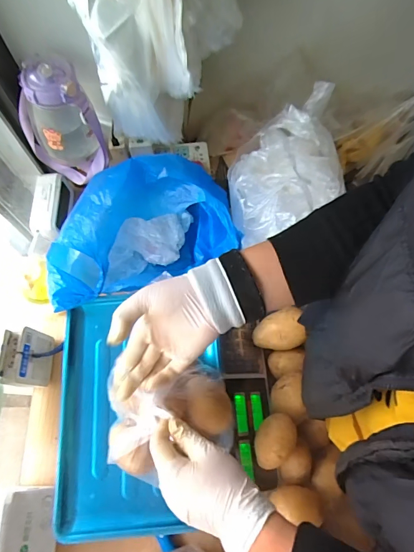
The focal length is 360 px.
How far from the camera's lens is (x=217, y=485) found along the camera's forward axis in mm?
331

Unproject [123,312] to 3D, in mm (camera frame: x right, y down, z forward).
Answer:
(-84, 37, 357)

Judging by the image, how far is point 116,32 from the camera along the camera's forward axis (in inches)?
19.02

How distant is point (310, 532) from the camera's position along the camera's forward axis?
32.3 centimetres

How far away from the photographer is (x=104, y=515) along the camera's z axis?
48.1cm

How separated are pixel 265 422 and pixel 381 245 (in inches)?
14.34

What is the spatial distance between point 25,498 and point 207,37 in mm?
727

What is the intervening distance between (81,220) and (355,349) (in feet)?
1.42

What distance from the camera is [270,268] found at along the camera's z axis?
362mm

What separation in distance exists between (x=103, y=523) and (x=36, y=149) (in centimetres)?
64.5

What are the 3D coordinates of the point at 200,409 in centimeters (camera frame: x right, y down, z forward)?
(-0.8, 17.3, 46.2)

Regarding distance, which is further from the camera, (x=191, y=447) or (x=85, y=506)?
(x=85, y=506)

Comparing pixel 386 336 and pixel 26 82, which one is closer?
pixel 386 336

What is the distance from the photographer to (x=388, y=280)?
0.27 m

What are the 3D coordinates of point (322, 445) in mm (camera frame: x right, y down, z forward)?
(188, 278, 584)

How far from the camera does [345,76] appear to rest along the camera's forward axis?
914mm

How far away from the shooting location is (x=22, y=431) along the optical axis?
1303 millimetres

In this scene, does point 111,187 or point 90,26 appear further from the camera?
point 111,187

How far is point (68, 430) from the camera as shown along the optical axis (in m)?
0.53

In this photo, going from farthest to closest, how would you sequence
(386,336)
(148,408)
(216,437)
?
(216,437) > (148,408) > (386,336)

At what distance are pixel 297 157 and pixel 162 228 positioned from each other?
0.27 m

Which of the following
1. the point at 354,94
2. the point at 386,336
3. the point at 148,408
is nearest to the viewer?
the point at 386,336

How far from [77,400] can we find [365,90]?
1.03 metres
